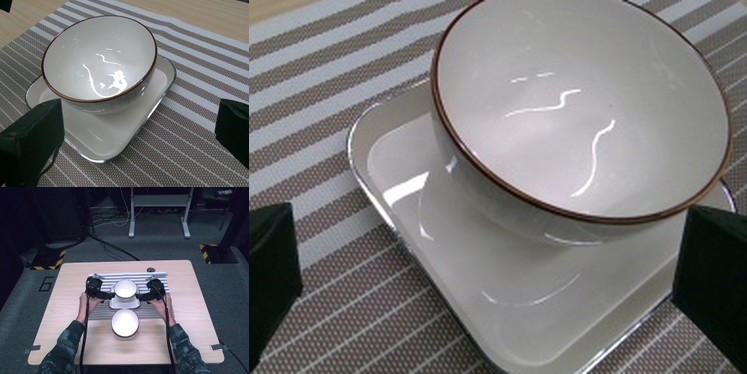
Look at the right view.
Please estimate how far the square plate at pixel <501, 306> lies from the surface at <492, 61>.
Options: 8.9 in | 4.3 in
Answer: 4.3 in
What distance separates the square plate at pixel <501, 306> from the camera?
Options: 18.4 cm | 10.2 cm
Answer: 18.4 cm
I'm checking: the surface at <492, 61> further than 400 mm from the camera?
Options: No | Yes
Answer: No
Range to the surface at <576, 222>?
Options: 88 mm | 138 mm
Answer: 138 mm
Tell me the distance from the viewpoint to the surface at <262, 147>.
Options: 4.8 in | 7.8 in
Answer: 7.8 in
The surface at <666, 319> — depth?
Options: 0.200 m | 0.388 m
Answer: 0.200 m
